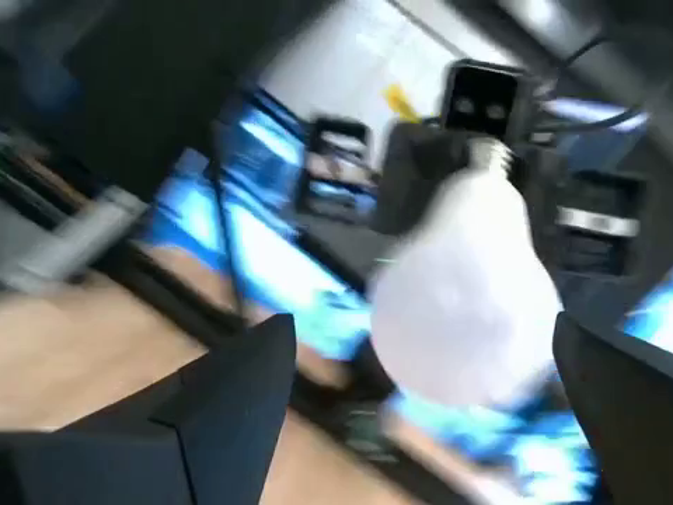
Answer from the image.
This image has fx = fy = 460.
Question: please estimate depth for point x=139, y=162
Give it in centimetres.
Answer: 56.2 cm.

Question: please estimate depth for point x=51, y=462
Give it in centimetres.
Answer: 4.1 cm.

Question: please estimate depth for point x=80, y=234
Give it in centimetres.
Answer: 53.5 cm.

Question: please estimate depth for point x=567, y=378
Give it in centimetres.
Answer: 9.3 cm.

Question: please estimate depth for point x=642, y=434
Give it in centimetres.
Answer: 6.9 cm.

